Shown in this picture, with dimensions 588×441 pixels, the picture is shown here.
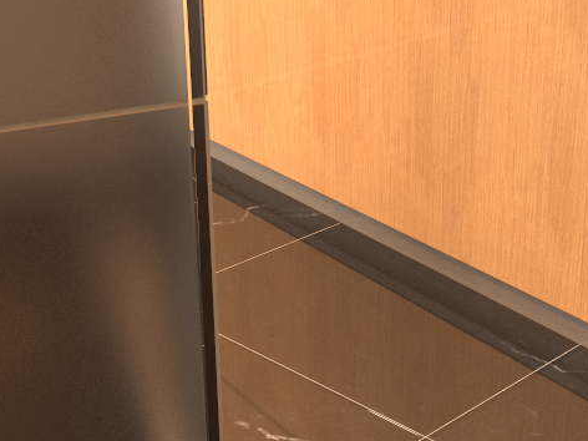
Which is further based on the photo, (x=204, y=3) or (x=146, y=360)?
(x=146, y=360)

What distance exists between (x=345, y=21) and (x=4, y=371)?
0.79 m

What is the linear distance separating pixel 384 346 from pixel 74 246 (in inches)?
21.5

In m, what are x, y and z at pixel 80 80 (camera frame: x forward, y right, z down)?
(1.57, -0.31, -0.20)

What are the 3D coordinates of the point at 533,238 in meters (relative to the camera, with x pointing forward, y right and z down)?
(1.10, 0.23, 0.02)

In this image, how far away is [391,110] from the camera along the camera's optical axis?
1.24m

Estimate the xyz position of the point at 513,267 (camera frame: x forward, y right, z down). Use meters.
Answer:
(1.13, 0.22, 0.05)

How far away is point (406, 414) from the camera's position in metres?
1.34

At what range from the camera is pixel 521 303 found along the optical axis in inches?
44.5

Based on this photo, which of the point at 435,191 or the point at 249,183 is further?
the point at 249,183

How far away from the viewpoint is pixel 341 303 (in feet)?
4.63

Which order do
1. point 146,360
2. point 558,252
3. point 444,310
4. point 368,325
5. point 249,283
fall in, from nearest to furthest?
1. point 558,252
2. point 444,310
3. point 368,325
4. point 249,283
5. point 146,360

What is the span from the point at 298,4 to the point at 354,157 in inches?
7.8

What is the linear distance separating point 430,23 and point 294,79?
272 millimetres

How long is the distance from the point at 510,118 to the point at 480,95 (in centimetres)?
5

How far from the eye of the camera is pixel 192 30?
158 centimetres

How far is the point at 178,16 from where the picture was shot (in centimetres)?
159

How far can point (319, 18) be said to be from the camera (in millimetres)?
1311

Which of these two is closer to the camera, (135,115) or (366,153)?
(366,153)

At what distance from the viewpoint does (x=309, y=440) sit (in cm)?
156

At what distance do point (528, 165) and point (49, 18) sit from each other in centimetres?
75

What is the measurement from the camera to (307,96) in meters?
1.37

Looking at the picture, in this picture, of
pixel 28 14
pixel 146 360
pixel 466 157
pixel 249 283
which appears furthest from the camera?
pixel 146 360
